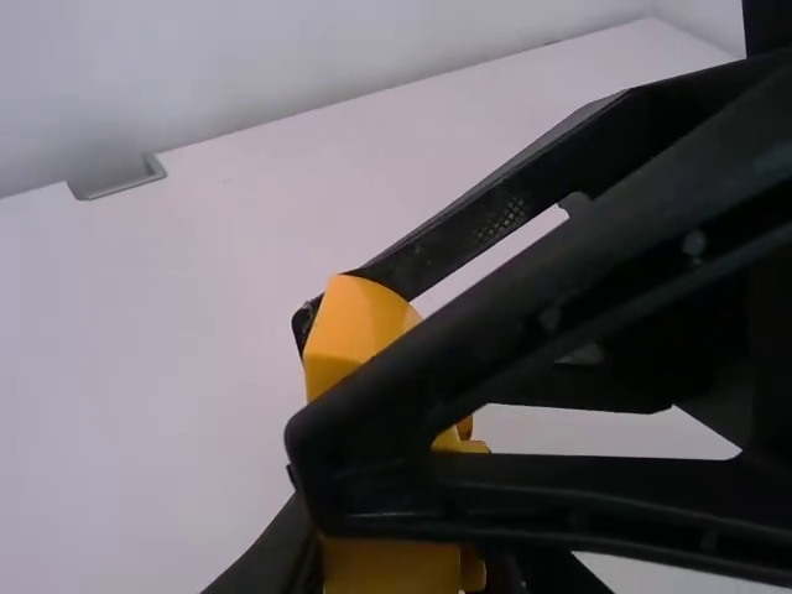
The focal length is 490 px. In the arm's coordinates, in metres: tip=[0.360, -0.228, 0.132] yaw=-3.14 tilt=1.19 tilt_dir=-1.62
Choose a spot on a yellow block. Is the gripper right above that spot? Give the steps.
Yellow block: pixel (390, 566)
Going straight down, the gripper lands at: (409, 477)
Gap right in the picture ~ -0.004 m
Gap up in the picture ~ -0.018 m
Picture right, in the arm's axes = (cos(yaw), sin(yaw)) = (cos(-3.14), sin(-3.14)) = (-1.000, -0.002)
Picture up, in the arm's axes = (-sin(yaw), cos(yaw)) = (0.002, -1.000)
Move = gap right * picture right + gap up * picture up = -0.004 * (-1.000, -0.002) + (-0.018) * (0.002, -1.000) = (0.004, 0.018) m
New position = tip + move = (0.360, -0.228) + (0.004, 0.018) = (0.364, -0.210) m
Distance to move = sqrt(0.004**2 + 0.018**2) = 0.018 m
Lined up (within 0.02 m)? 0.018 < 0.02, so yes
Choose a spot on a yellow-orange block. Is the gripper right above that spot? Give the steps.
Yellow-orange block: pixel (354, 326)
Going straight down, the gripper lands at: (409, 477)
Gap right in the picture ~ -0.012 m
Gap up in the picture ~ 0.009 m
Picture right, in the arm's axes = (cos(yaw), sin(yaw)) = (cos(-3.14), sin(-3.14)) = (-1.000, -0.002)
Picture up, in the arm's axes = (-sin(yaw), cos(yaw)) = (0.002, -1.000)
Move = gap right * picture right + gap up * picture up = -0.012 * (-1.000, -0.002) + 0.009 * (0.002, -1.000) = (0.012, -0.009) m
New position = tip + move = (0.360, -0.228) + (0.012, -0.009) = (0.372, -0.237) m
Distance to move = sqrt(0.012**2 + (-0.009)**2) = 0.015 m
Lined up (within 0.02 m)? 0.015 < 0.02, so yes
